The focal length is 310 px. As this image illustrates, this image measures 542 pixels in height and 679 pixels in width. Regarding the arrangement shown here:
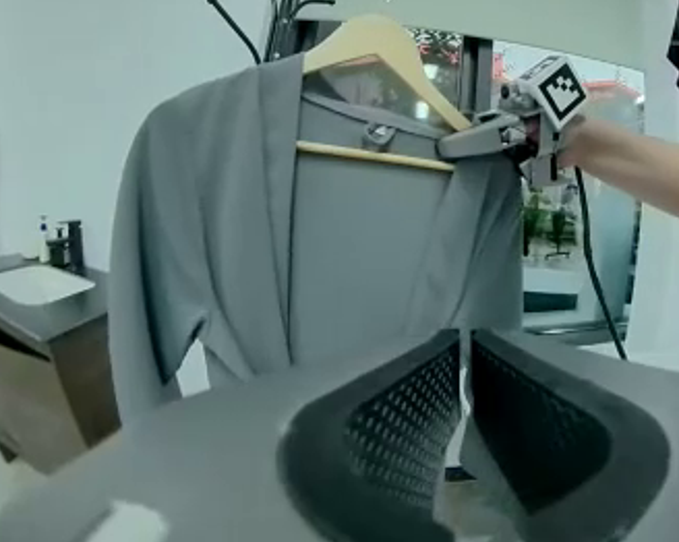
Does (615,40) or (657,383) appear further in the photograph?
(615,40)

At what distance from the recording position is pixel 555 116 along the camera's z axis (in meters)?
0.253

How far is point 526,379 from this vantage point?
7.4cm

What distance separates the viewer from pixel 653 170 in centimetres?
23.9

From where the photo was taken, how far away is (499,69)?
0.921 m

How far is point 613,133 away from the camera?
25.4cm

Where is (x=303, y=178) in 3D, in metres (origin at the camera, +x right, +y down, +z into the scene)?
(-0.042, -0.097, 0.343)

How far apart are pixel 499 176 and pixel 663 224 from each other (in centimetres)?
115.1

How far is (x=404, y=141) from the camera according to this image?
0.329m

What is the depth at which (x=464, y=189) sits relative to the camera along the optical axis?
332 millimetres

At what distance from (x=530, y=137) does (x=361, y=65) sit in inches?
8.46

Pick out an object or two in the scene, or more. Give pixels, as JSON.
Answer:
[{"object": "garment", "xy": [239, 236]}]

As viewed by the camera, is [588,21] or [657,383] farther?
[588,21]

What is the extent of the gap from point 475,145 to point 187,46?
44.96 inches

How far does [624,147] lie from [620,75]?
48.39 inches

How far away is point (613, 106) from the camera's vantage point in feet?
2.854

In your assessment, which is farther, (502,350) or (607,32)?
(607,32)

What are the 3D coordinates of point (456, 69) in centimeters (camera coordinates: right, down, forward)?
(40.7, -77.5, 98.0)
